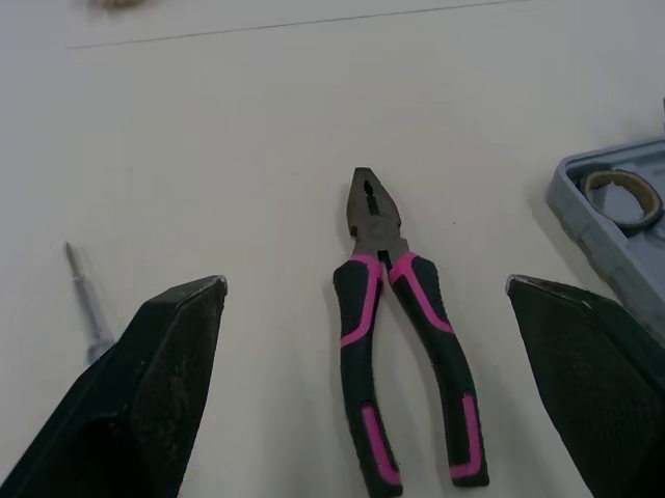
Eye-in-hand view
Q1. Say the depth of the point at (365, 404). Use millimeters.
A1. 147 mm

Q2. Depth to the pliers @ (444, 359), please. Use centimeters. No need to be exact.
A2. 16 cm

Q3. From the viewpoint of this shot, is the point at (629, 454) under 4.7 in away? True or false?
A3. true

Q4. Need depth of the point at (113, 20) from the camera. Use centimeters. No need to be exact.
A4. 34 cm

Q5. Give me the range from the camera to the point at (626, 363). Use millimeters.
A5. 62 mm

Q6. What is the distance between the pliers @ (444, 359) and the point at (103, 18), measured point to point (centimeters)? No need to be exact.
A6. 38 cm

